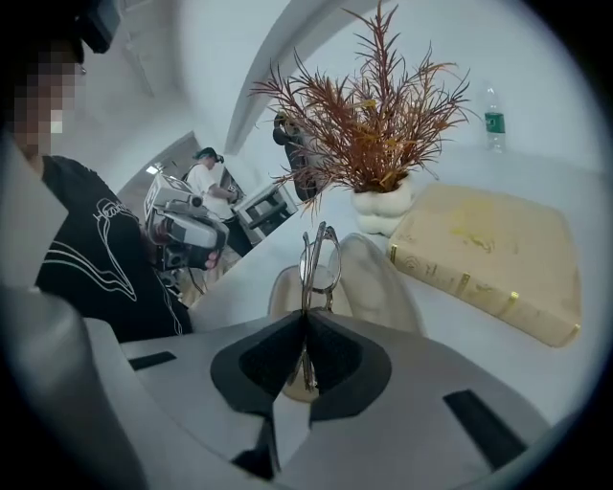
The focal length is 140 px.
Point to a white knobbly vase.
(x=384, y=207)
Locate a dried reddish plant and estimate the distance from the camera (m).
(x=369, y=124), 0.112 meters
